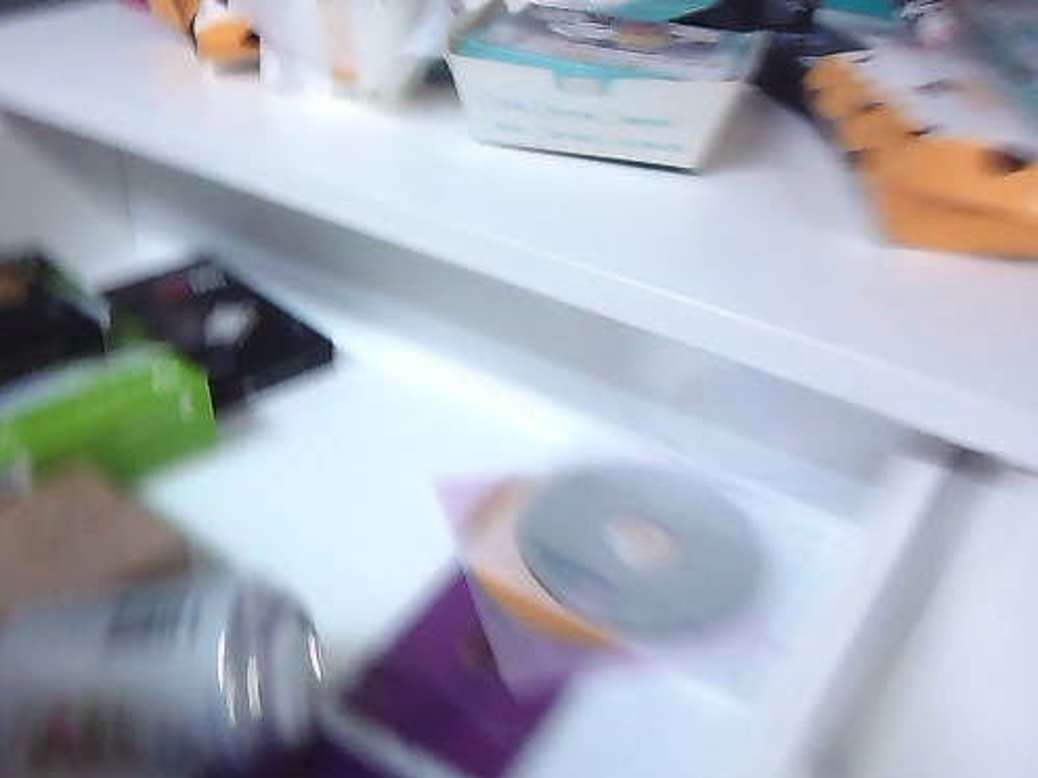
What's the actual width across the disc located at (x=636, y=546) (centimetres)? 11.5 centimeters
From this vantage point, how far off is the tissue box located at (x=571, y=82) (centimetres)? 41.4 centimeters
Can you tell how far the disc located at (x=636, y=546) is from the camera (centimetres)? 46.2 centimeters
